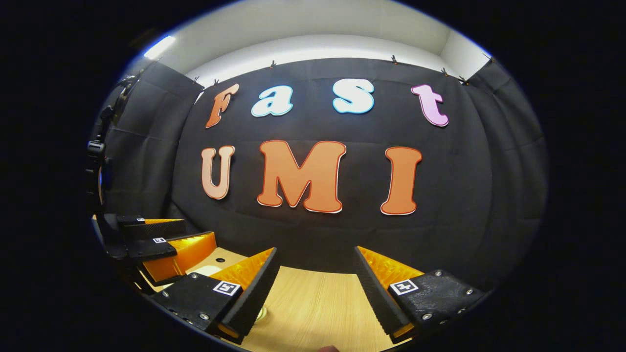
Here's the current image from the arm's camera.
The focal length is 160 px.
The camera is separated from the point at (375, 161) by 55 cm.
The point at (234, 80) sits 68 cm from the camera.
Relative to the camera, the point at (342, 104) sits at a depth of 56 cm.
